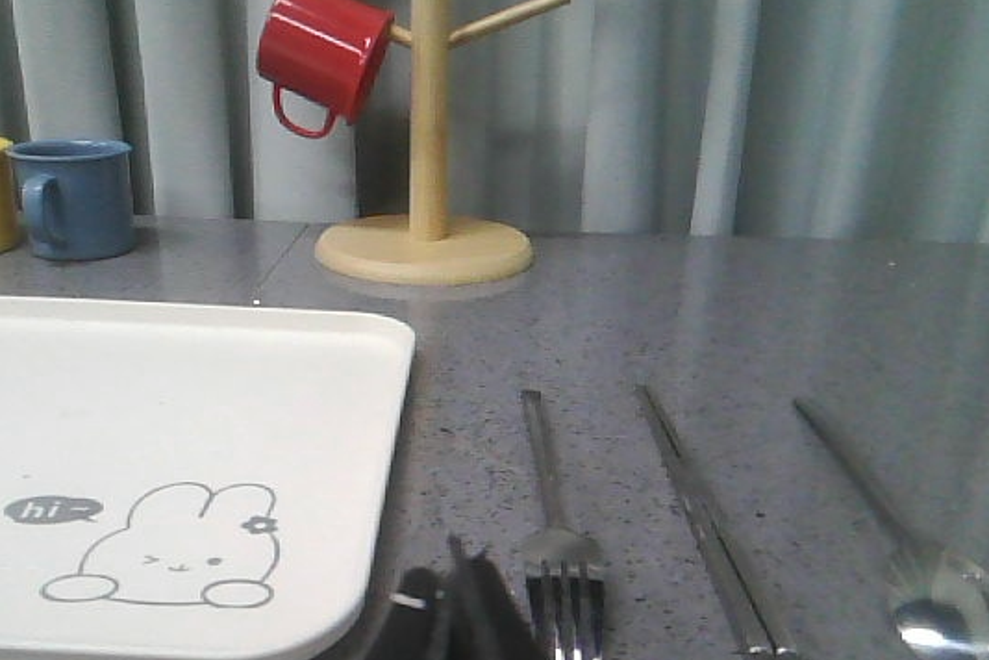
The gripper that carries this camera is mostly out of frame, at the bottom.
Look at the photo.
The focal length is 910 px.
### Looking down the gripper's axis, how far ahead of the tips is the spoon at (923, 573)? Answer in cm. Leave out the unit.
15.6

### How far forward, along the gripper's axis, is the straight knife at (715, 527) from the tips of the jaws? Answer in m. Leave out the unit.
0.177

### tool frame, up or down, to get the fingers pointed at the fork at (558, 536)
down

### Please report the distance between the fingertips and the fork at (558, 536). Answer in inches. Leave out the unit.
7.2

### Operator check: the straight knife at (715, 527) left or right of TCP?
right

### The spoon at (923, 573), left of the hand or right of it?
right

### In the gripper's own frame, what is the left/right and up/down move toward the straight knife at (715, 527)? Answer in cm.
right 9.1; down 8.4

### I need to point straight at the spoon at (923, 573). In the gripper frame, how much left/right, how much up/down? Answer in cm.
right 15.1; down 8.8

